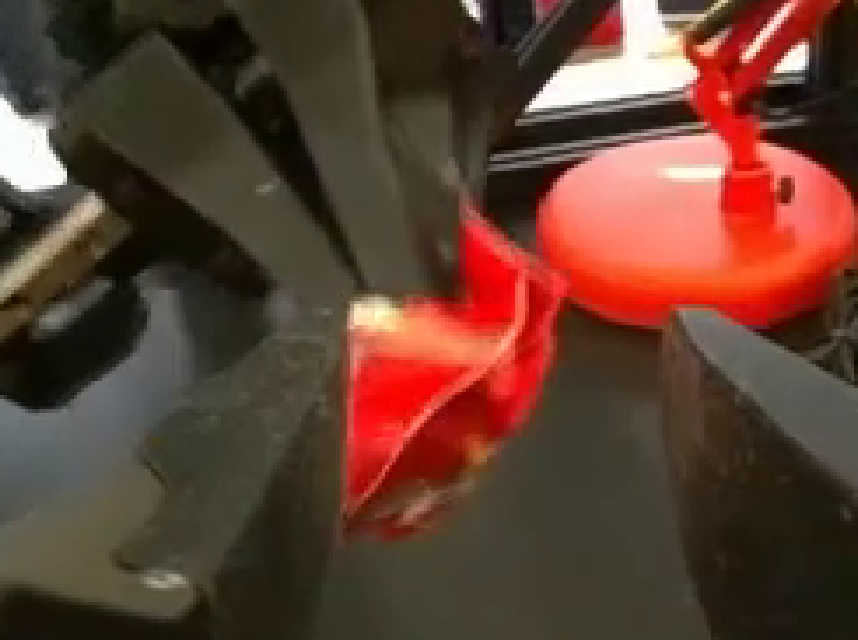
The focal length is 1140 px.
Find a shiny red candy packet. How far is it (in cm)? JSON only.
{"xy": [450, 358], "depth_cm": 14.5}
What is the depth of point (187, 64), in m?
0.19
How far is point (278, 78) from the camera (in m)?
0.19
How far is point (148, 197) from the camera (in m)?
0.21
